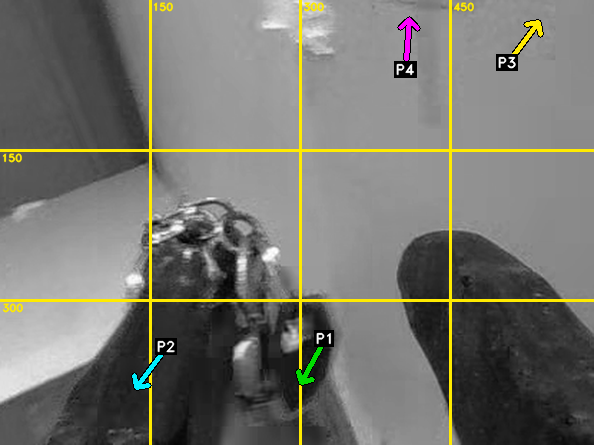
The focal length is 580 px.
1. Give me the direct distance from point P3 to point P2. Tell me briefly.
Somewhere around 154 millimetres.
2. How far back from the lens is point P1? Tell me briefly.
About 106 millimetres.
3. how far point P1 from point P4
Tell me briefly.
About 157 millimetres, straight-line.
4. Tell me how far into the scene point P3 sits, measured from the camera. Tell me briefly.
Depth: 165 millimetres.
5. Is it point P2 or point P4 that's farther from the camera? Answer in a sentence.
I think point P4.
